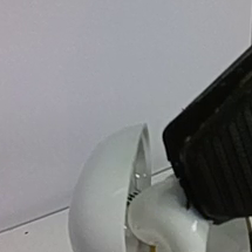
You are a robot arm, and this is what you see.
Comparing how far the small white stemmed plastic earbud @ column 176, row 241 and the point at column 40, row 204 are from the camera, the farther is the point at column 40, row 204.
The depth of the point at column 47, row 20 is 61.1 cm.
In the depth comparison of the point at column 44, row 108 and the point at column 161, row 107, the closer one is the point at column 44, row 108.
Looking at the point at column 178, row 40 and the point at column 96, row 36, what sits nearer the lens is the point at column 96, row 36.
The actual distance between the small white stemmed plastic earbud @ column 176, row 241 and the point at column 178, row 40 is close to 75.9 cm.
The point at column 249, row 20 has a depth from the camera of 92.9 cm.
